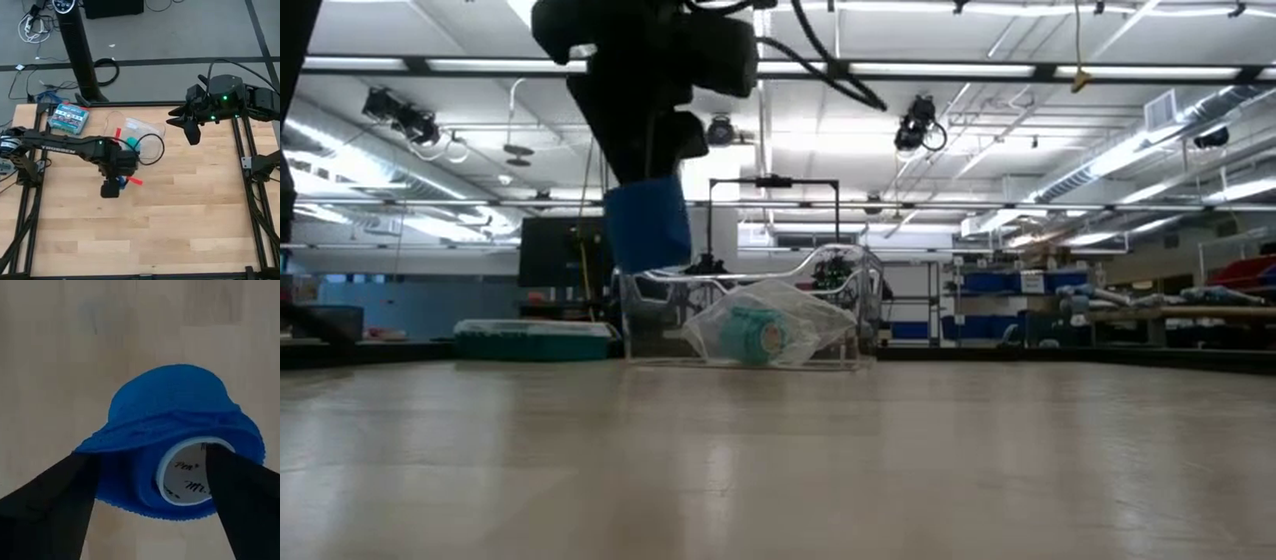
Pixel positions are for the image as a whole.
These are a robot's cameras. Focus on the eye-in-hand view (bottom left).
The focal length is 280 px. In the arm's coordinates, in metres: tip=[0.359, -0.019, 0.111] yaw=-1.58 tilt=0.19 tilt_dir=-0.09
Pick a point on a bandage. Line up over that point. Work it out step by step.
Bandage: at (172, 445)
Spot straight below the gripper: (152, 457)
Offset right in the picture ≈ 0.005 m
Offset up in the picture ≈ 0.009 m
Picture right, in the arm's axes = (cos(yaw), sin(yaw)) = (cos(-1.58), sin(-1.58)) = (-0.009, -1.000)
Picture up, in the arm's axes = (-sin(yaw), cos(yaw)) = (1.000, -0.009)
Move = offset right · picture right + offset up · picture up = 0.005 · (-0.009, -1.000) + 0.009 · (1.000, -0.009) = (0.009, -0.005) m
Goal = tip + move = (0.359, -0.019) + (0.009, -0.005) = (0.368, -0.024) m
Distance to move = √(0.009² + (-0.005)²) = 0.010 m
Lined up already (within 0.02 m)? 0.010 < 0.02, so yes
